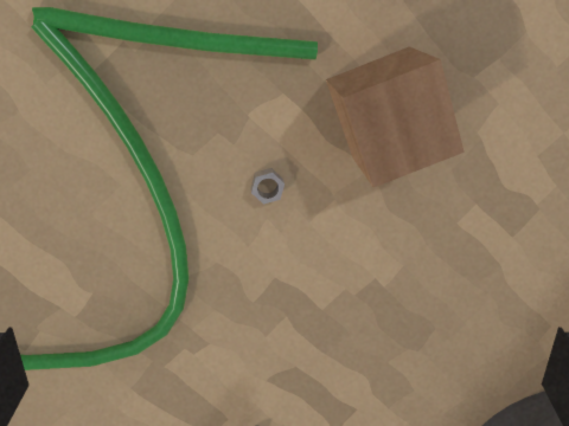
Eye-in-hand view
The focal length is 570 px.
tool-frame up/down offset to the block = up by 20 mm
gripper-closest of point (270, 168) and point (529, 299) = point (270, 168)
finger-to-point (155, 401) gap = 134 mm
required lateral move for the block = right
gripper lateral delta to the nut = left by 5 mm
